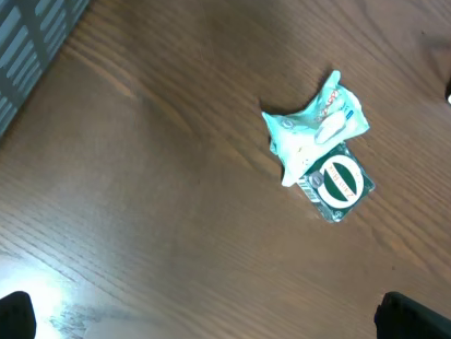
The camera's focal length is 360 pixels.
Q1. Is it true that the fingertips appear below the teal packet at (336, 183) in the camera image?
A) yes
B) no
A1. A) yes

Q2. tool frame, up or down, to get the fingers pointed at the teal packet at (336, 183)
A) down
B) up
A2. A) down

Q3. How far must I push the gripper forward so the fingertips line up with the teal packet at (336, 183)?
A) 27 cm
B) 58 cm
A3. A) 27 cm

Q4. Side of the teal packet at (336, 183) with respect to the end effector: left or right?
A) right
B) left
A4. A) right

